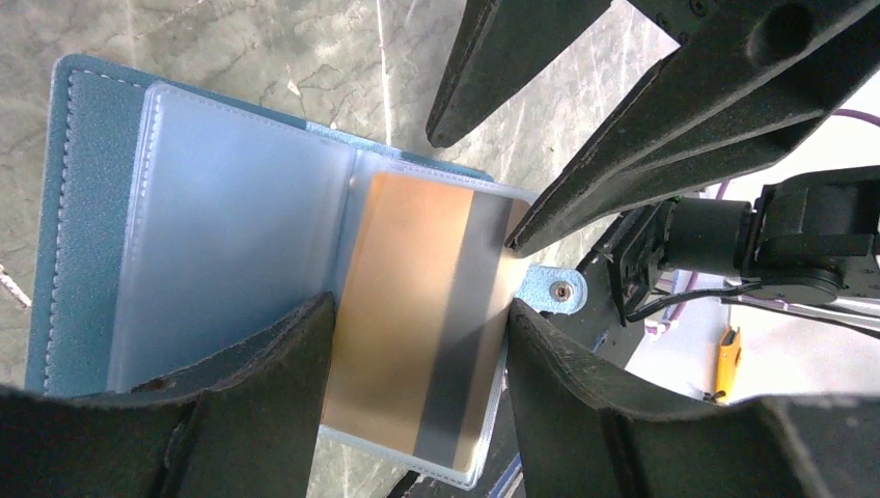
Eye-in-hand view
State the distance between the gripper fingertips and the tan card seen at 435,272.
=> ~0.6 inches
